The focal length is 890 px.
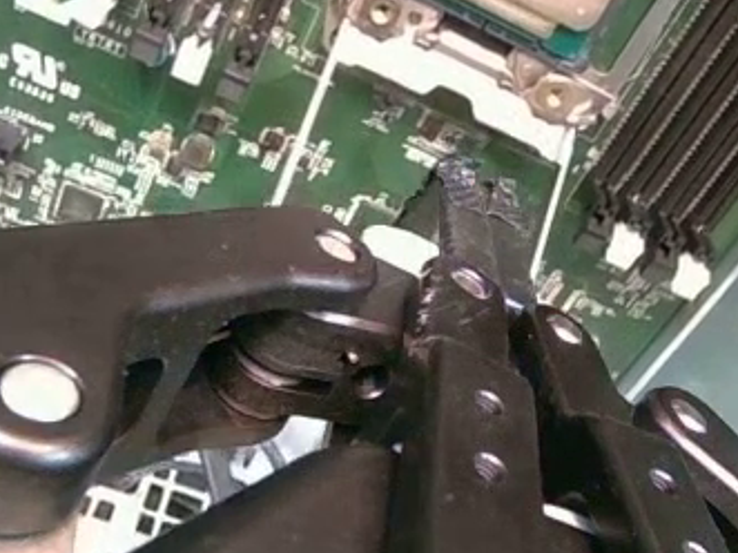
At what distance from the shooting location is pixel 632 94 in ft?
0.71

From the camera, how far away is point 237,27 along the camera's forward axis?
204 millimetres

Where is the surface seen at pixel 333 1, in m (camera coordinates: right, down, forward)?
(-0.008, -0.064, 0.205)

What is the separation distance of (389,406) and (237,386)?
20 millimetres

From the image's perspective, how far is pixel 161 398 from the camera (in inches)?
3.84

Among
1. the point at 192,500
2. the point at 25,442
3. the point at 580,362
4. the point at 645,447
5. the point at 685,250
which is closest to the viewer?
the point at 25,442

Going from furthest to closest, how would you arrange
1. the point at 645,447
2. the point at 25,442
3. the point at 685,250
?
the point at 685,250 > the point at 645,447 > the point at 25,442

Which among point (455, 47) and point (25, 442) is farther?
point (455, 47)

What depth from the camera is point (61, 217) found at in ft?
0.80

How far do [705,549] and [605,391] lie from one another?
34 mm

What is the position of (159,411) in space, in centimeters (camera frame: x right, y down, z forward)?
(-2.3, 1.5, 9.8)

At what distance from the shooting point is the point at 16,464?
0.07 metres

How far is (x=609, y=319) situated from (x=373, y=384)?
15.5 cm

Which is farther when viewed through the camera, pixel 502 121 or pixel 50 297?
pixel 502 121

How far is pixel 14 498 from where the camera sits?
0.07m

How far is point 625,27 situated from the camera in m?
0.20

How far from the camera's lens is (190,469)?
0.907 ft

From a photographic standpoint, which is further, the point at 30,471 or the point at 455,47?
the point at 455,47

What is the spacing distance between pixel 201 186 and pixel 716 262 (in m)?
0.14

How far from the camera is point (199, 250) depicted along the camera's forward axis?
98 millimetres

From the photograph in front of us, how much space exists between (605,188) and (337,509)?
165 millimetres

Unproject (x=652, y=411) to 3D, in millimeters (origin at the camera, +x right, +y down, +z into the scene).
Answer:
(39, 18, 119)

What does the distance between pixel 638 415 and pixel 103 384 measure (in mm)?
75
